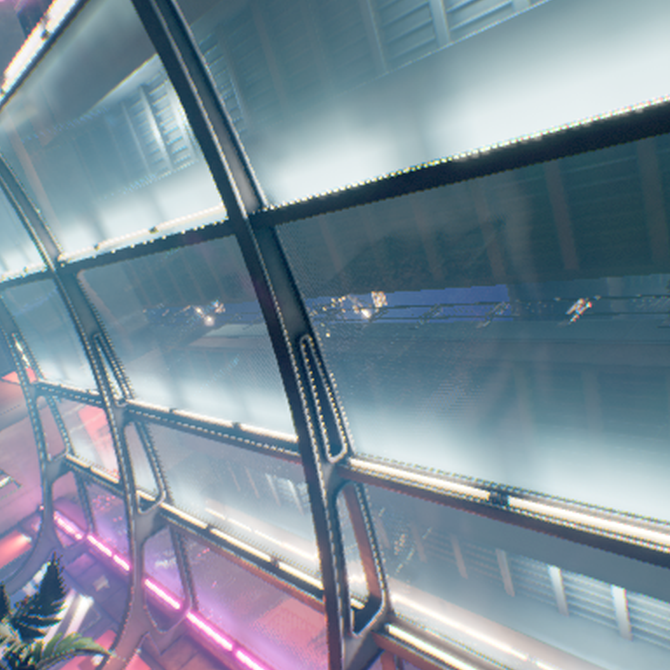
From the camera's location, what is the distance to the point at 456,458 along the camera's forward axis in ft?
60.1

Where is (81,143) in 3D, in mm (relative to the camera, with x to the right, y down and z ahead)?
(-12194, -9076, 25883)

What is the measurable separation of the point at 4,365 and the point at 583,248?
58.3m

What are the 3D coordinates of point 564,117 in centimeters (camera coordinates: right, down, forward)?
(404, -388, 1112)

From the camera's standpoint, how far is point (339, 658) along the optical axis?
797 centimetres

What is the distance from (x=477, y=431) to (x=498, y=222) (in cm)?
651

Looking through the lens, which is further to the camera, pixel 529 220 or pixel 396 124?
pixel 529 220

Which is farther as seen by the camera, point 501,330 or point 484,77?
point 501,330

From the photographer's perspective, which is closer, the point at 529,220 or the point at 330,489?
the point at 330,489

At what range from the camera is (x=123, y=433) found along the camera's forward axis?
12.8 metres

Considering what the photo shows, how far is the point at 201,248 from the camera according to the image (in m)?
22.8

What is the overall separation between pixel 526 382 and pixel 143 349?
20.2 meters

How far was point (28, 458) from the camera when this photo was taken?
79.8 ft

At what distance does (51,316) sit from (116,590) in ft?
88.1

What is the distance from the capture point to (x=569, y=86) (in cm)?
1086

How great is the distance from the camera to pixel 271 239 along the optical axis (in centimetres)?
707

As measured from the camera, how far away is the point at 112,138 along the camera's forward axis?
23.5 metres

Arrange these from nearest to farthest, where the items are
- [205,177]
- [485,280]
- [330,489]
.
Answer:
[330,489]
[485,280]
[205,177]

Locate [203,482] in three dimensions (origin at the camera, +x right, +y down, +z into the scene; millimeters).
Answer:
(-7858, 8750, 31667)

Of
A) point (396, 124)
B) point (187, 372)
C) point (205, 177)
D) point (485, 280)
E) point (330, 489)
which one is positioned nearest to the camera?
point (330, 489)

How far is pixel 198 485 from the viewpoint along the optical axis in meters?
31.4

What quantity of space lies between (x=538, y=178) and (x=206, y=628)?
1334 cm

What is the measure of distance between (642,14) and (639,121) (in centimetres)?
748
